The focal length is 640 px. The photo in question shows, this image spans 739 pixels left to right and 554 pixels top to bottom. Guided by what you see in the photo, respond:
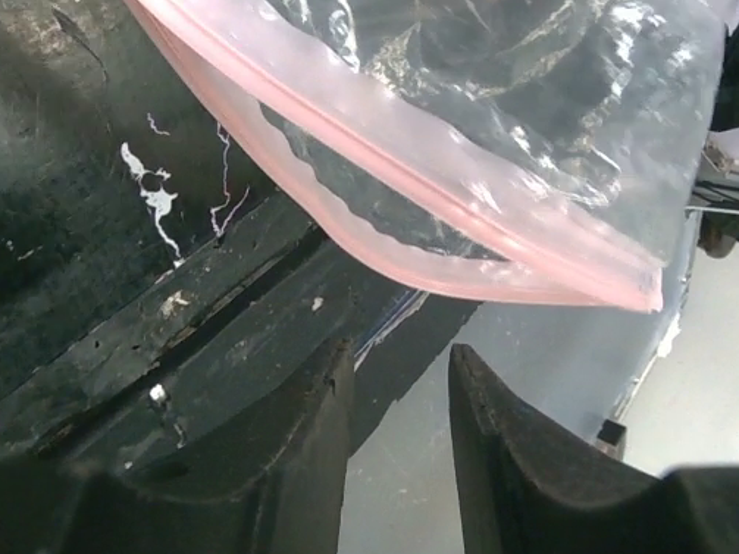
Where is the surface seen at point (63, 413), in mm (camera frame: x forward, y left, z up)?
(200, 93, -42)

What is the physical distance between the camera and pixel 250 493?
61 mm

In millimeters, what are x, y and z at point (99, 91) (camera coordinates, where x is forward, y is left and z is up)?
(174, 73, 50)

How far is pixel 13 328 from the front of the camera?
0.177 metres

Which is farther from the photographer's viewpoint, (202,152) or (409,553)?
(409,553)

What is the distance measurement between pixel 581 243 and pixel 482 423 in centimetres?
5.5

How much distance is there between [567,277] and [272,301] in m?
0.148

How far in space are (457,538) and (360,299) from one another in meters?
0.282

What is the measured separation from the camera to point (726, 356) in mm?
2685

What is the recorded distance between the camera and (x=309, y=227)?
0.260 meters

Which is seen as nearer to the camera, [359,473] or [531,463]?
[531,463]

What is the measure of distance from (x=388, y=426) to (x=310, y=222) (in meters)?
0.140

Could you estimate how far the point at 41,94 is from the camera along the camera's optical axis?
0.164 m

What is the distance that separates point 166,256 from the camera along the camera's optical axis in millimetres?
208

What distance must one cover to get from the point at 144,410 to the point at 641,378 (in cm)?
77.8

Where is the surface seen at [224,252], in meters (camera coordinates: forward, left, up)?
(0.228, 0.051, 0.009)

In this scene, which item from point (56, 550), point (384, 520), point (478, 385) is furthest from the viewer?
point (384, 520)

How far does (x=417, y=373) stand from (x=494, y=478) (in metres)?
0.287

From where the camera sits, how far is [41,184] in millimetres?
171

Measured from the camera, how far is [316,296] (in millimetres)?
274

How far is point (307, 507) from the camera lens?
3.37 inches

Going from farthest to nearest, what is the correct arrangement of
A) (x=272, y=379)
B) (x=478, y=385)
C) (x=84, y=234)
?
(x=272, y=379) → (x=84, y=234) → (x=478, y=385)
